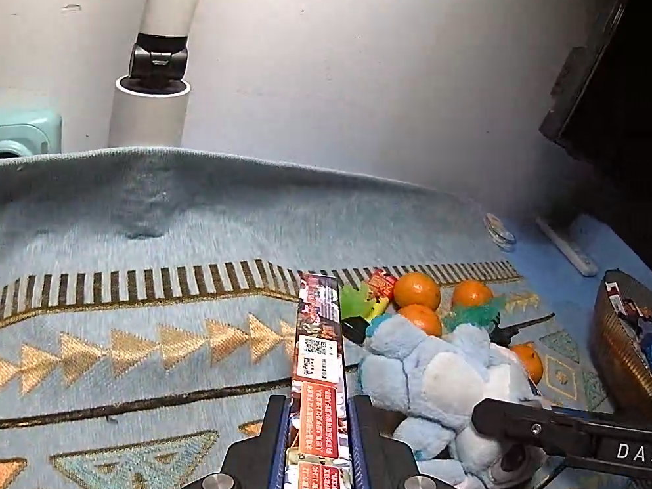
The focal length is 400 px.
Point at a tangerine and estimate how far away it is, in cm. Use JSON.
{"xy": [413, 288], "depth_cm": 29.0}
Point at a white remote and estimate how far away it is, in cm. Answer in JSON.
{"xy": [563, 243], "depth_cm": 55.8}
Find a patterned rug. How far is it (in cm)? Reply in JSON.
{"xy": [23, 341], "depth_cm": 17.6}
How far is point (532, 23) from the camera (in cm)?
31.8
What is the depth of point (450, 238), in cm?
42.6
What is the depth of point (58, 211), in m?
0.21
